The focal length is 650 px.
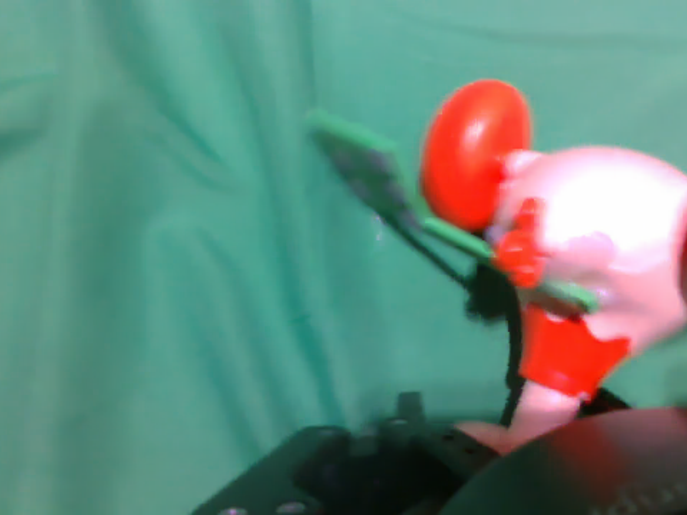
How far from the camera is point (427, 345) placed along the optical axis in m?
0.225

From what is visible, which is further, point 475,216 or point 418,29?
point 418,29

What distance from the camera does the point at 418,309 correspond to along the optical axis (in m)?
0.226

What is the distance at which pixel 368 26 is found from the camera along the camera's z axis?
237 millimetres

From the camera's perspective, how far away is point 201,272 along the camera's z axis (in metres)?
0.231

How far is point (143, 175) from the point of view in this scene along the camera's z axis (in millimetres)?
234

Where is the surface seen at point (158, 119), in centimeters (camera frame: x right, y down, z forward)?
(-6.5, -4.9, 23.5)

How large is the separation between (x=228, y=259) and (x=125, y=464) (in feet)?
0.254

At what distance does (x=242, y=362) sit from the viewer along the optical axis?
228mm

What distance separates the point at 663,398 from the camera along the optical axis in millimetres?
219

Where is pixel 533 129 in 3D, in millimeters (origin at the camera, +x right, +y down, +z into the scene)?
(69, -47, 231)

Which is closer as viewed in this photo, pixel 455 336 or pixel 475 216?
pixel 475 216

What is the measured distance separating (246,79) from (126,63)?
0.139ft

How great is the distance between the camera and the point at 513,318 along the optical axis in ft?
0.733

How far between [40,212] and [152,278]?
0.045 metres

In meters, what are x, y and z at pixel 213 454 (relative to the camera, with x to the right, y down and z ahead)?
(-0.044, 0.067, 0.226)

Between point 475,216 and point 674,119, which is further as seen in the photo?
point 674,119

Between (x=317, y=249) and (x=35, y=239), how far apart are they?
97 mm

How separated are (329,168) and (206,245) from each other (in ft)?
0.167

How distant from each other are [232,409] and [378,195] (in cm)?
8.9

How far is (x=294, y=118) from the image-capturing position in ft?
0.767
